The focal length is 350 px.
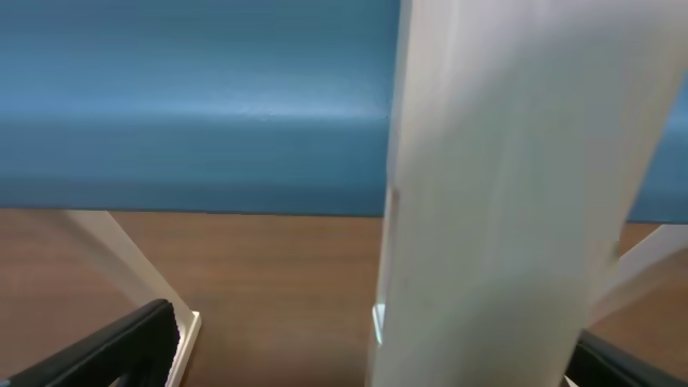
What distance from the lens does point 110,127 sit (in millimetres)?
73

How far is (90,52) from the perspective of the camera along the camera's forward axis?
0.069 metres

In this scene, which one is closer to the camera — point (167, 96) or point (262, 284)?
point (167, 96)

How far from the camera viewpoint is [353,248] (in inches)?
14.15

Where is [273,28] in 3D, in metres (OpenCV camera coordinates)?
(-0.014, -0.033, 0.070)

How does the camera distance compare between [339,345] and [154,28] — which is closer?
[154,28]

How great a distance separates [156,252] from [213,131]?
0.329 m

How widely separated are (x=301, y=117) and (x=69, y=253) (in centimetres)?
39.0

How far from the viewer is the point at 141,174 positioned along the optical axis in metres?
0.077

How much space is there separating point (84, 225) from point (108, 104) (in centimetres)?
11.3

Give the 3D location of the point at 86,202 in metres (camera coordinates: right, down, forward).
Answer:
(-0.058, 0.001, 0.080)

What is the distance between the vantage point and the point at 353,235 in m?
0.376

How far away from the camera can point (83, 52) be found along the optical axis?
0.069 meters

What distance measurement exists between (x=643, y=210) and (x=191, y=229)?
1.251 ft

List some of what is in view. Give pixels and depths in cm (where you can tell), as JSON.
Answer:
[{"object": "white pipette", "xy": [495, 184]}, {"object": "stand", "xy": [194, 108], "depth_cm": 7.2}]

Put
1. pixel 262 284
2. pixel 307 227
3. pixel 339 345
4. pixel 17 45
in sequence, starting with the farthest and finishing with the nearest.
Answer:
1. pixel 307 227
2. pixel 262 284
3. pixel 339 345
4. pixel 17 45

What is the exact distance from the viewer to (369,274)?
0.332 metres

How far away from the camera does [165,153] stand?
75 millimetres
